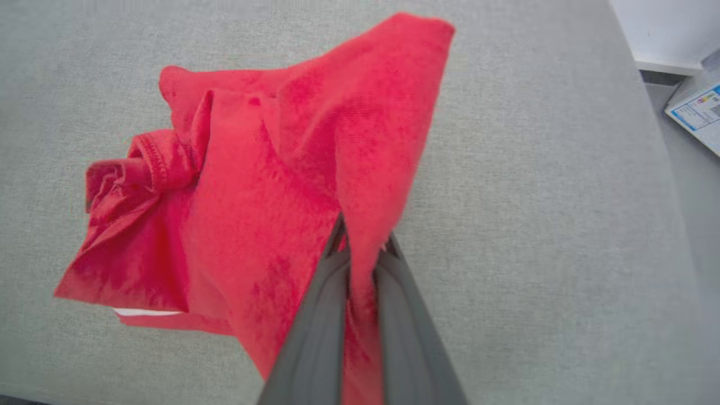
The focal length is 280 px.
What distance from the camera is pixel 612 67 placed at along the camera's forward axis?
0.813ft

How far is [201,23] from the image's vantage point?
0.245 metres

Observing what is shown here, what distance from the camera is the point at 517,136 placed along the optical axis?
21.8 centimetres

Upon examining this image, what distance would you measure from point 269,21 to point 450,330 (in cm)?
29.4

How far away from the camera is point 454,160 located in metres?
0.210

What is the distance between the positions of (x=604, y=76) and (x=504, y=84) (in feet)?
0.336

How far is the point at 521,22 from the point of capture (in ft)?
0.846

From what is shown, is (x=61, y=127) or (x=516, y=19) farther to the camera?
(x=516, y=19)

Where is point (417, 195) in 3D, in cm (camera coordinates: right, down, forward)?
(4.2, -0.2, 20.1)

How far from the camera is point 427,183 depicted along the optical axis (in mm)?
204

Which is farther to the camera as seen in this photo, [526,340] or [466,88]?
[466,88]

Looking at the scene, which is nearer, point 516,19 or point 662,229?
point 662,229

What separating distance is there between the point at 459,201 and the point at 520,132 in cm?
8.0

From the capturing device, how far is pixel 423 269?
18.9 cm

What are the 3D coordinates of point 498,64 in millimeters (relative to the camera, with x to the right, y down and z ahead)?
(122, -118, 239)

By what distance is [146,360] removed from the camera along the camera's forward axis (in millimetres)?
179

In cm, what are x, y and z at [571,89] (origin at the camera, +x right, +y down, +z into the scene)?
(18.5, -9.6, 23.5)

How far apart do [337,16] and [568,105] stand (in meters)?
0.218

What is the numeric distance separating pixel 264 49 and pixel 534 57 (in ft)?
0.789

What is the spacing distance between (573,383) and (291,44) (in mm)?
332

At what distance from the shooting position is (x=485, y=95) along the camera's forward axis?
22.8 centimetres
